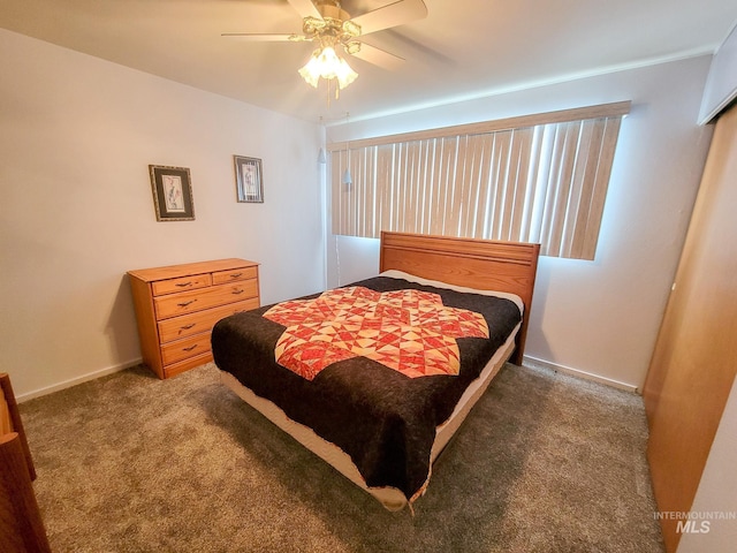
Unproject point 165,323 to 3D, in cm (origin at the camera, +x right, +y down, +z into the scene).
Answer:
(-169, 39, 238)

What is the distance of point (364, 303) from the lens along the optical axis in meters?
2.31

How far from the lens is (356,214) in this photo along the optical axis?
153 inches

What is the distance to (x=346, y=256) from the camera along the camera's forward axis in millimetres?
4215

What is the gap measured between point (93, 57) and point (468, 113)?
3152 mm

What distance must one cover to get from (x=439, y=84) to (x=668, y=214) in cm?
207

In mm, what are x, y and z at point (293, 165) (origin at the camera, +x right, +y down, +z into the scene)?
(-971, -1431, 3689)

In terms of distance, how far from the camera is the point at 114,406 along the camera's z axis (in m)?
2.11

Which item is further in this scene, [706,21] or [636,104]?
[636,104]

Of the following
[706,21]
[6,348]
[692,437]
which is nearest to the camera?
[692,437]

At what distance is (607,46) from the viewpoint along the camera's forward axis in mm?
1866

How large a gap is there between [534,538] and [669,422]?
99 cm

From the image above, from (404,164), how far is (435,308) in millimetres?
1880

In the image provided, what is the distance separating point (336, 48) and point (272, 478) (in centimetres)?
266

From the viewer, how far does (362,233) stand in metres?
3.88

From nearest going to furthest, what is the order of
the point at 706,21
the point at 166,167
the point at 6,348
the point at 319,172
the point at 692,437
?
1. the point at 692,437
2. the point at 706,21
3. the point at 6,348
4. the point at 166,167
5. the point at 319,172

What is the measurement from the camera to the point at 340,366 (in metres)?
1.41

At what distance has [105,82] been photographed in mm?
2223

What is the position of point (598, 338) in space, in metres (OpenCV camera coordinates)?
(1.99, 0.53, 2.48)

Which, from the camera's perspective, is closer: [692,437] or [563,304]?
[692,437]

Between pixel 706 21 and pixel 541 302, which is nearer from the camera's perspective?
pixel 706 21

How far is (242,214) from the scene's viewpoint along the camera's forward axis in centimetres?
327

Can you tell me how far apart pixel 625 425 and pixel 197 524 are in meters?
2.69
